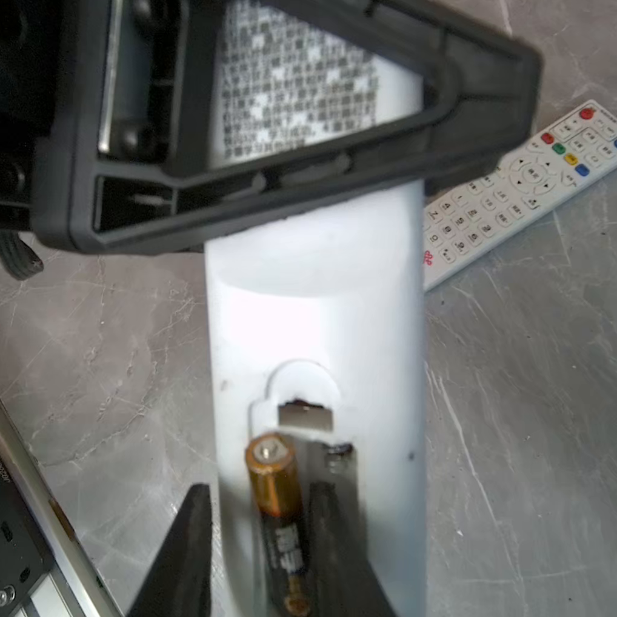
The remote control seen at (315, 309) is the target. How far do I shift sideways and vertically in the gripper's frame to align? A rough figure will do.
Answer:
right 1 centimeter, up 4 centimeters
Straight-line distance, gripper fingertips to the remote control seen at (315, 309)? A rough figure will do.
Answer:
5 centimeters
